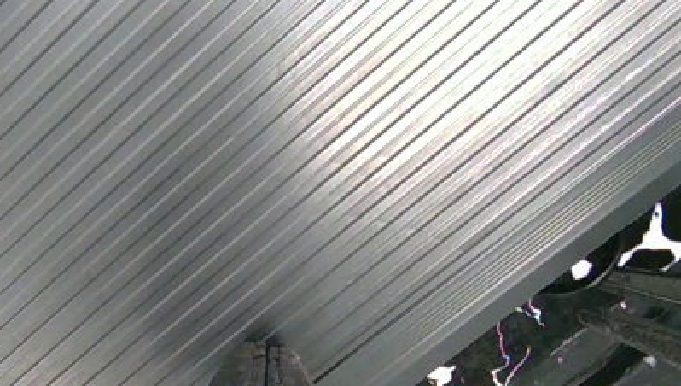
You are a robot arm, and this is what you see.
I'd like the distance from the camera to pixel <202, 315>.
Depth: 17 centimetres.
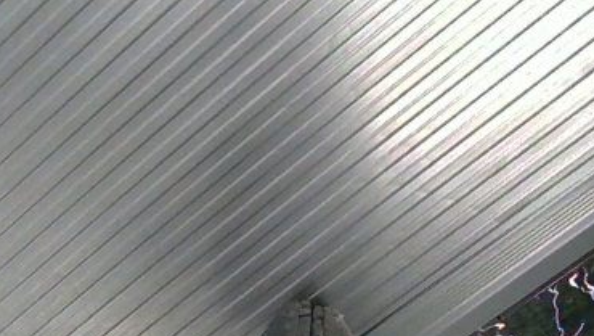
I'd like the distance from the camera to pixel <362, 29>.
Depth: 18 centimetres.
